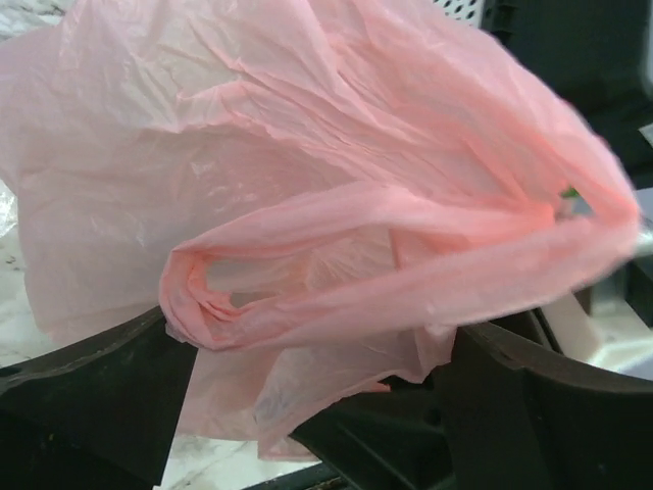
distance camera the spot at pixel (509, 39)
(Unit: cm) Digits only.
33.1

The spot at pixel (375, 408) — depth? (Unit: cm) Digits only.
16.4

Given the spot at pixel (471, 20) and the spot at pixel (132, 370), return the one closer to the camera.
spot at pixel (132, 370)

distance from camera to the spot at pixel (471, 23)? (Unit: cm) Digits only.
36.3

How far into the scene is the spot at pixel (584, 253), counting from the camera? (Unit: cm) Digits only.
9.4

